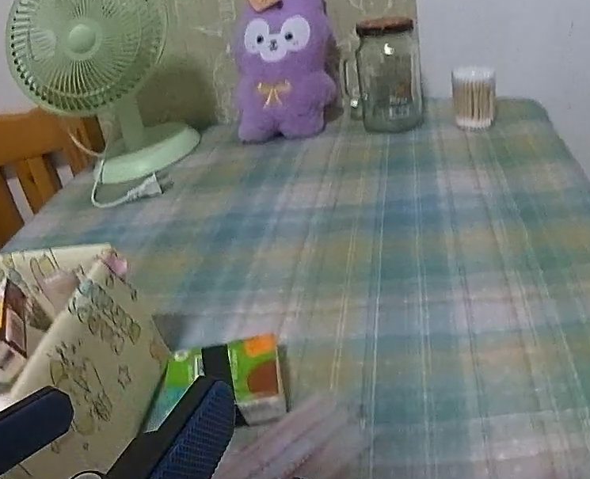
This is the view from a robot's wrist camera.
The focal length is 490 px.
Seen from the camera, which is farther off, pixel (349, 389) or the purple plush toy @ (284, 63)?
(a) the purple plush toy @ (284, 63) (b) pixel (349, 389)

(a)

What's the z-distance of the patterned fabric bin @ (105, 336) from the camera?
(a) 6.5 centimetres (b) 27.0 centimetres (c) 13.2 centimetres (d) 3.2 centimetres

(b)

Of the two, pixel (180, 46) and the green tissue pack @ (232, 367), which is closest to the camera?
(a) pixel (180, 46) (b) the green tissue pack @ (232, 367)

(b)

